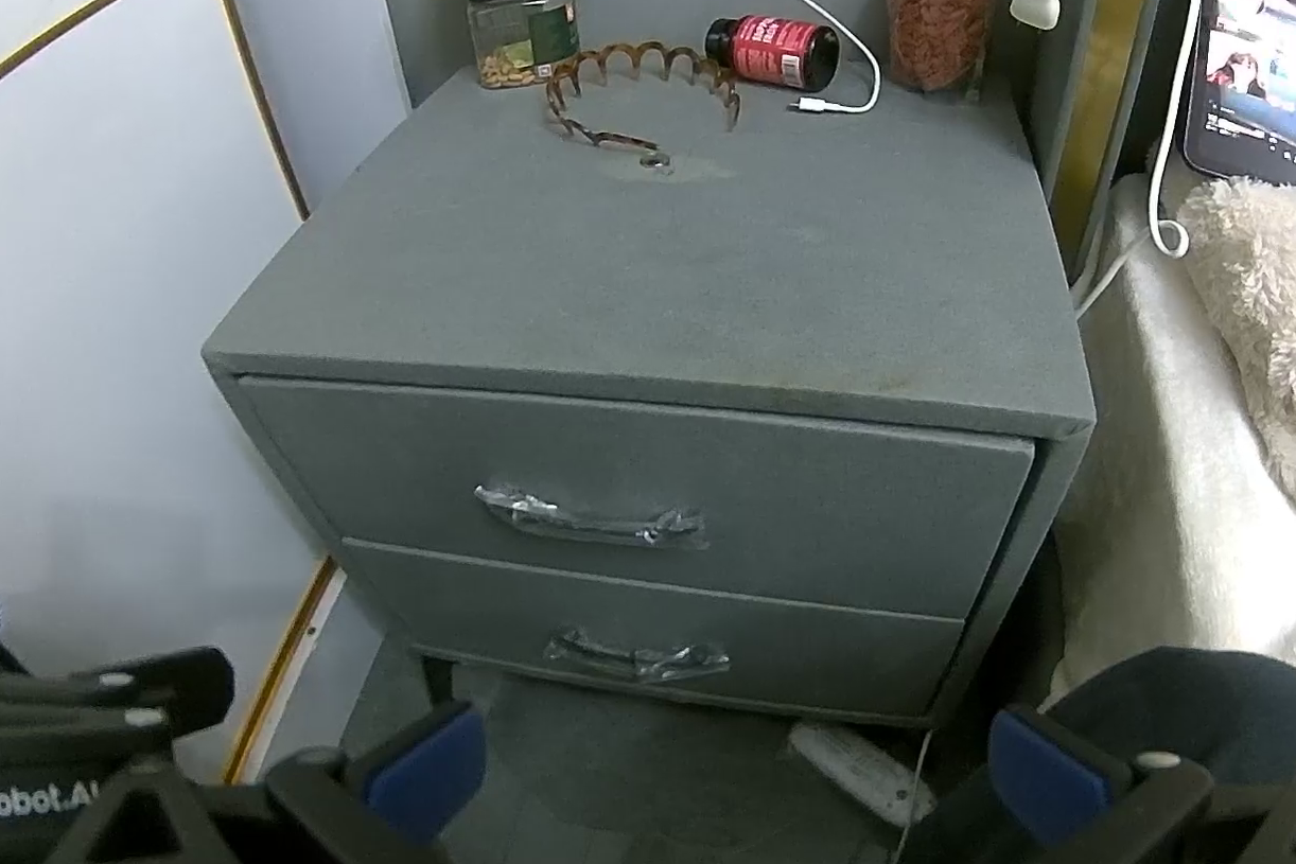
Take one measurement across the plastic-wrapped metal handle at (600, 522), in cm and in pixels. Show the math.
Actual size ≈ 12.4 cm
Edge pixels: (487, 508), (704, 535)
Size in the image = √((704 − 487)² + (535 − 508)²) = 219 px
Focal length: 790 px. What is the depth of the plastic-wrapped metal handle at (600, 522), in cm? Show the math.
Distance = focal length × actual size ÷ size in the image = 790 × 12.4 ÷ 219 = 44.7 cm
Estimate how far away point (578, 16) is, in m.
0.575
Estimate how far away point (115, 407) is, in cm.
43.1
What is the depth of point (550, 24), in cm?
51.8
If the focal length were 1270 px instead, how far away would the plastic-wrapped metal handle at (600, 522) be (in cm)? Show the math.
Distance = focal length × actual size ÷ size in the image = 1270 × 12.4 ÷ 219 = 71.9 cm
